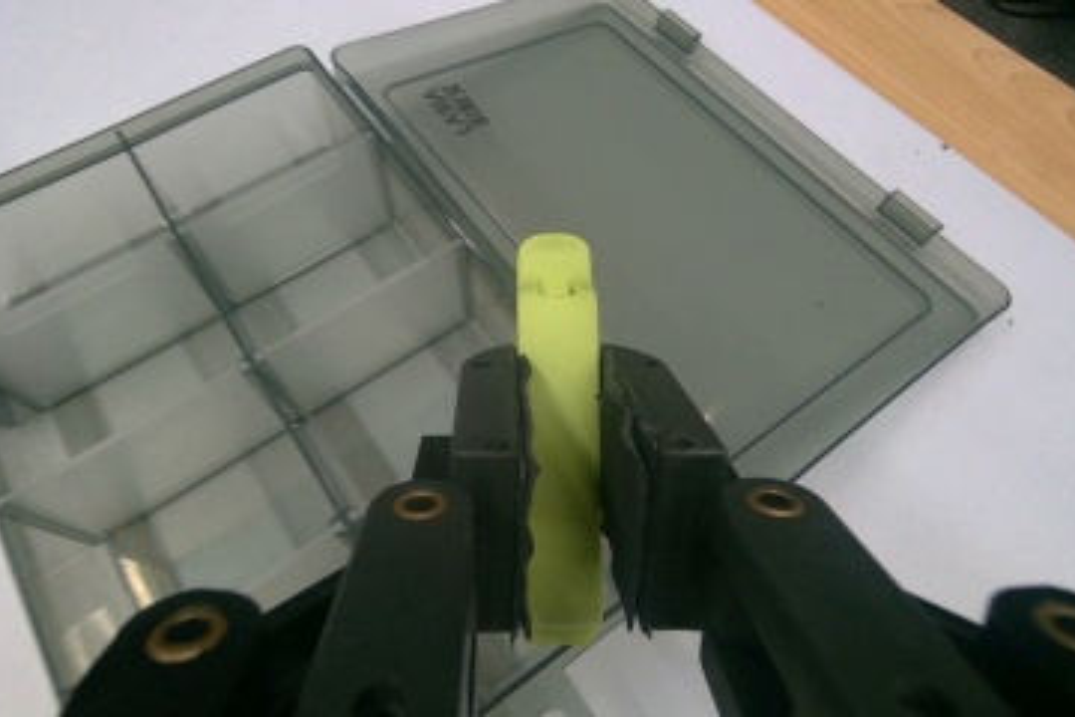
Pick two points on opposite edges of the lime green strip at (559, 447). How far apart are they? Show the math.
True size ~ 5.7 cm
Edge pixels: (556, 234), (562, 643)
Size in pixels = sqrt((562 - 556)**2 + (643 - 234)**2) = 409 px
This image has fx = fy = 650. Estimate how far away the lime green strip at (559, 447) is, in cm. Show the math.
Distance = focal length * true size / size in pixels = 650 * 5.7 / 409 = 9.1 cm
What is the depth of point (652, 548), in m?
0.075
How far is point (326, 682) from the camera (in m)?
0.048
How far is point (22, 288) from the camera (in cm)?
20.6
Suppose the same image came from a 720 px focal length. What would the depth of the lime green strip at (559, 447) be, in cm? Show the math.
Distance = focal length * true size / size in pixels = 720 * 5.7 / 409 = 10.0 cm
